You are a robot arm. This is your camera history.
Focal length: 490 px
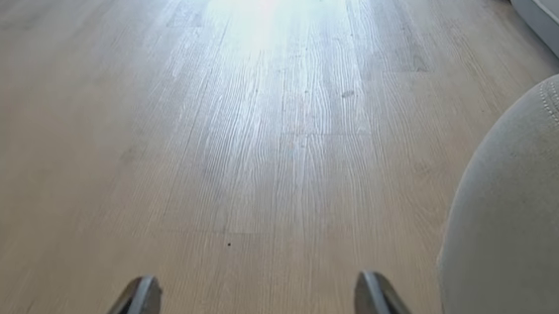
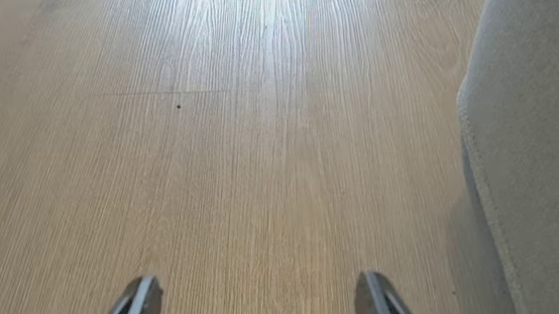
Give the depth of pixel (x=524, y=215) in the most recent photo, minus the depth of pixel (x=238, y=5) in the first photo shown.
-1.346 m
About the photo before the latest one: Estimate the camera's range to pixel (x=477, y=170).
0.450 m
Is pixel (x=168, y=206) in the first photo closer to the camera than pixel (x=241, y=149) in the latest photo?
no
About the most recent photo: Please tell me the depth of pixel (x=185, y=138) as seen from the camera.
0.531 m
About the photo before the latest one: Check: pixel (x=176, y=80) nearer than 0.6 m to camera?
no
